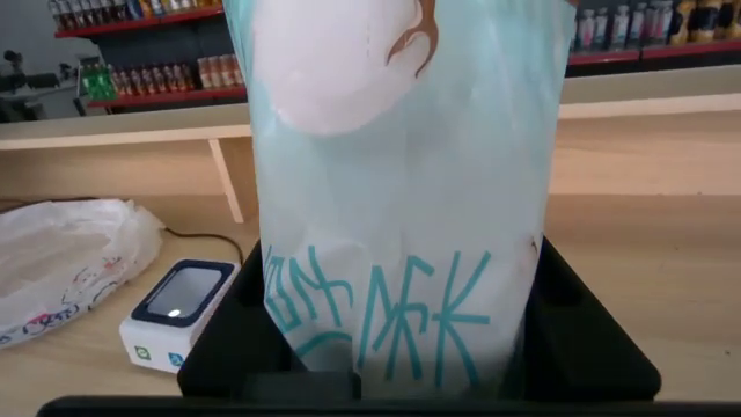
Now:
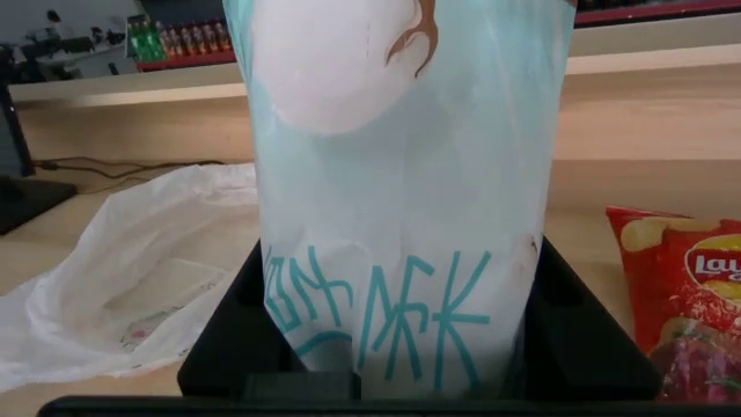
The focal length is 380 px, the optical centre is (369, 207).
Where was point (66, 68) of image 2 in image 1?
[28, 104]
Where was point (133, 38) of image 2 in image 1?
[85, 79]
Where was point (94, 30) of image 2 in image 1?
[63, 66]
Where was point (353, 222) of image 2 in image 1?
moved
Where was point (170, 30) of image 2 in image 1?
[121, 72]
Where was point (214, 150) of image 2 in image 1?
[102, 185]
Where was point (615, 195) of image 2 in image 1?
hidden
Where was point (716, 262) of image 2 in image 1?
hidden
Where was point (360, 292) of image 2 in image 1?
moved
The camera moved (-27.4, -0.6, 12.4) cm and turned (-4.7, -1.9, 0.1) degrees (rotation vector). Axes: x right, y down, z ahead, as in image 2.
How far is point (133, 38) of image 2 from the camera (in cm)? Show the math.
Same point in image 1: (85, 79)
Lens distortion: small
Corrected for the turn = (85, 79) rotated by (4.7, 1.9, -0.1) degrees = (95, 47)
Shift in x = 95 - 133 = -38 px
Pixels from centre = 95 - 369 = -274 px
Depth = (focal length · move right - pixels from centre · move ahead) / shift = (380 · (-27.4) - (-274) · 12.4) / (-38) = (-10412 - (-3397.6)) / (-38) = -7014.4 / (-38) = 184.6 cm
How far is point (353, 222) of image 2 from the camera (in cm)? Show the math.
Same point in image 1: it moved, so can't triangulate
Estimated depth ≈ 7.0 cm
